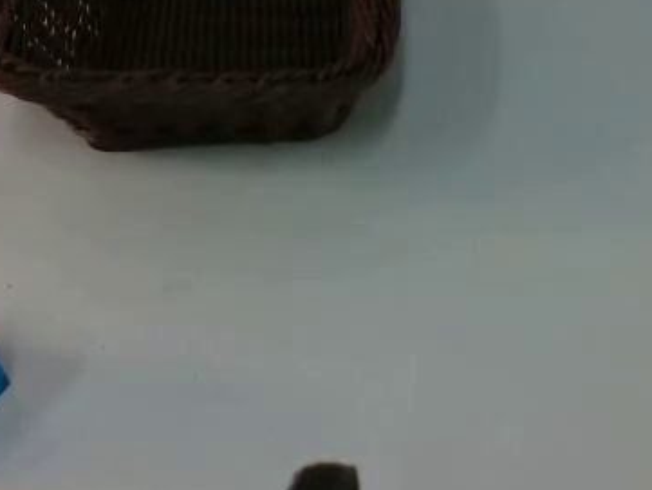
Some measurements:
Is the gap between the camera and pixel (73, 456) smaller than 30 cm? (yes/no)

No

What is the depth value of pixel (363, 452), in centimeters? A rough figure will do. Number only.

44

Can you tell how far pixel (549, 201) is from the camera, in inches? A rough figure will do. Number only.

20

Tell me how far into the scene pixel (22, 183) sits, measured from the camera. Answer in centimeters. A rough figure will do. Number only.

56

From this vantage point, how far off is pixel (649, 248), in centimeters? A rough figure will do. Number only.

49

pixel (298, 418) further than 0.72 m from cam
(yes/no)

No

